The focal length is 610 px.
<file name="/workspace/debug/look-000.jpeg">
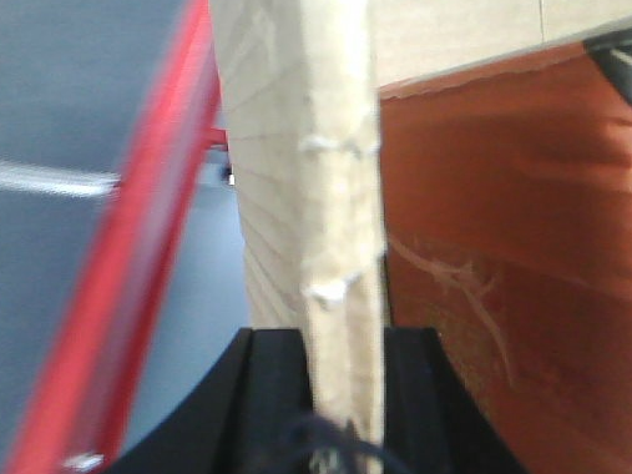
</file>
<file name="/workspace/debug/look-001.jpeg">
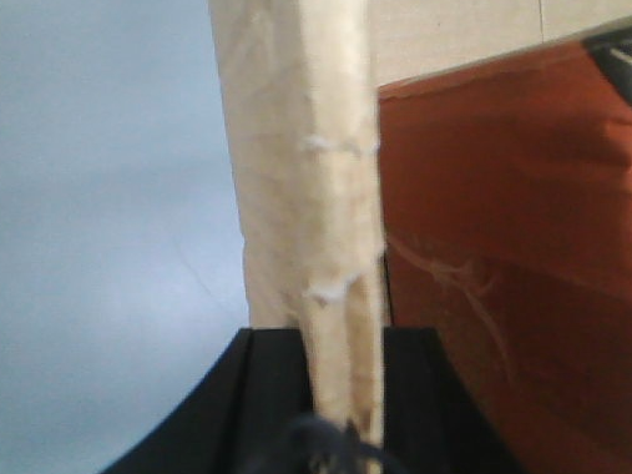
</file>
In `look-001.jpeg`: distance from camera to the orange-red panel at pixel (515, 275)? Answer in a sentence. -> The distance from the camera to the orange-red panel at pixel (515, 275) comes out to 18.1 centimetres.
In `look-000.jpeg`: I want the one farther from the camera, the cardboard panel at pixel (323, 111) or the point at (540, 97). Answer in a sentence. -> Comparing the point at (540, 97) and the cardboard panel at pixel (323, 111), the more distant object is the point at (540, 97).
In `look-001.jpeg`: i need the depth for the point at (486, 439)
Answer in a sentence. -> The camera depth at the point at (486, 439) is 8.2 centimetres.
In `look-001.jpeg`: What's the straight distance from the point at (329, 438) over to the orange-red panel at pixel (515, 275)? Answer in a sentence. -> Between the point at (329, 438) and the orange-red panel at pixel (515, 275), the distance is 11.1 centimetres.
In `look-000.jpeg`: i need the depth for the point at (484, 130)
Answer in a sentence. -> From the lens, the point at (484, 130) is about 15.0 centimetres away.
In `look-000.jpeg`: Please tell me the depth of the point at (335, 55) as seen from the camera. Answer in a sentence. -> The distance between the lens and the point at (335, 55) is 7.7 centimetres.
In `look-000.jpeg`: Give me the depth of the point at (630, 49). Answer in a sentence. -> The range from the camera to the point at (630, 49) is 10.1 centimetres.
